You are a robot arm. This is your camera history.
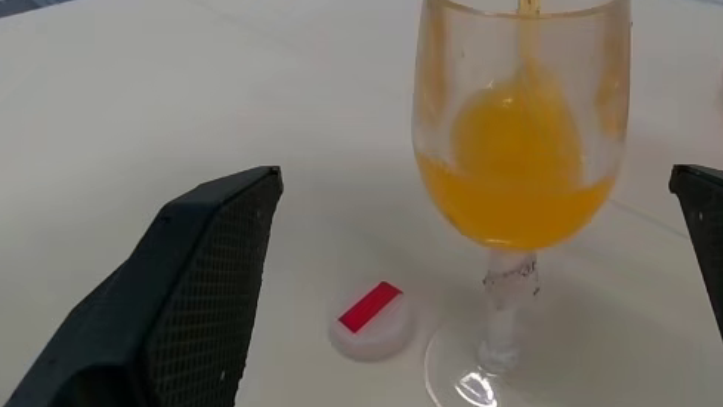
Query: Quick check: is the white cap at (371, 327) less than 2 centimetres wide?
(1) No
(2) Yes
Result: (1)
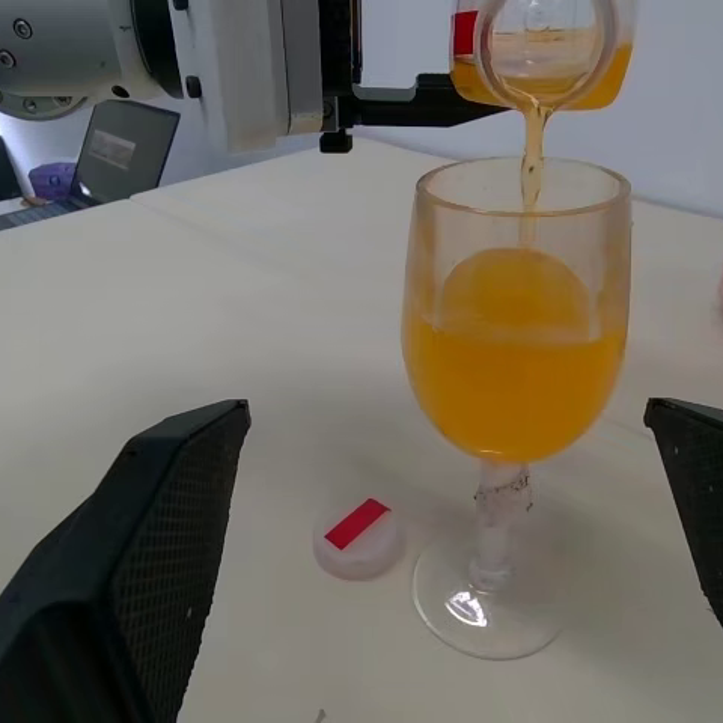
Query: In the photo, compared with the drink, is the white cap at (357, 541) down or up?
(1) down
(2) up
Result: (1)
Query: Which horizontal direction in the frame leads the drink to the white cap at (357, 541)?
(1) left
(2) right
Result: (1)
